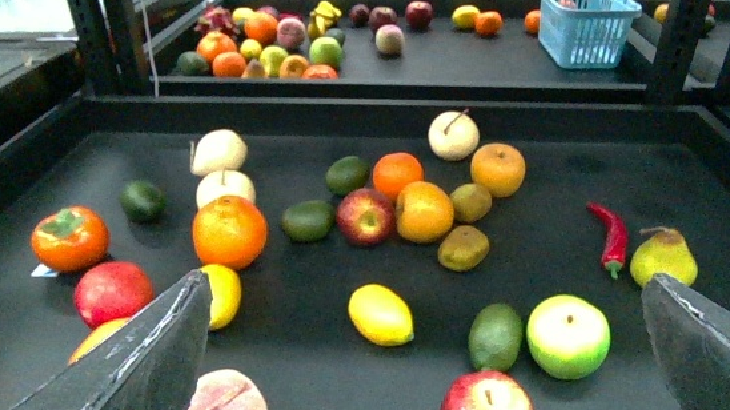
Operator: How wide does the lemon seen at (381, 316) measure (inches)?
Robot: Somewhere near 2.5 inches.
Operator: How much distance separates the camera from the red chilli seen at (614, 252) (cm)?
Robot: The camera is 71.4 centimeters from the red chilli seen at (614, 252).
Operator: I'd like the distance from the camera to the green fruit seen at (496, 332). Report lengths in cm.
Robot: About 56.9 centimeters.
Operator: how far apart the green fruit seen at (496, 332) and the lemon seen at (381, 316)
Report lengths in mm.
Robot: It's about 127 millimeters.
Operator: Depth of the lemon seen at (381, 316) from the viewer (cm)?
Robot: Around 59.7 centimeters.
